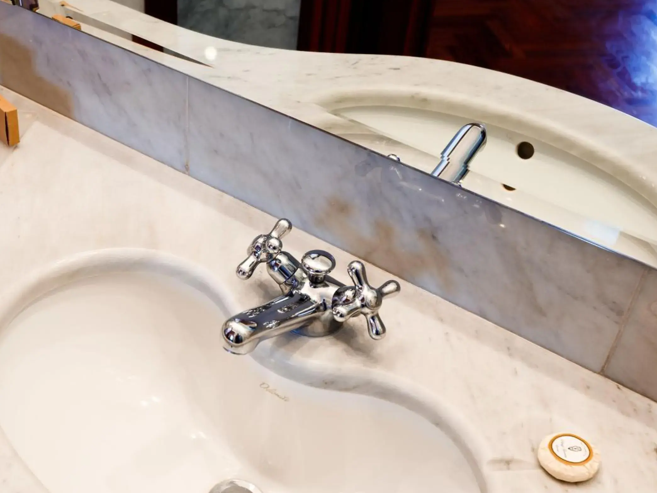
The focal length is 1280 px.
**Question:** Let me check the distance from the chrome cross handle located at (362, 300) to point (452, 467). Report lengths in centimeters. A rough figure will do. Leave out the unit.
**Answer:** 17

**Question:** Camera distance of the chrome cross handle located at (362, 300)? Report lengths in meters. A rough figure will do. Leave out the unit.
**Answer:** 1.15

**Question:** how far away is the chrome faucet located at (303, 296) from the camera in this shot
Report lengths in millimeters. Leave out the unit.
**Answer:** 1174

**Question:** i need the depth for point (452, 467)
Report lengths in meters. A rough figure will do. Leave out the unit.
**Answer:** 1.13

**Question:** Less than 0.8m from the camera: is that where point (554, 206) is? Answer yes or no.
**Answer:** No

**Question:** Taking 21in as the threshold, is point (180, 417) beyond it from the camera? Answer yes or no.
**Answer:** Yes

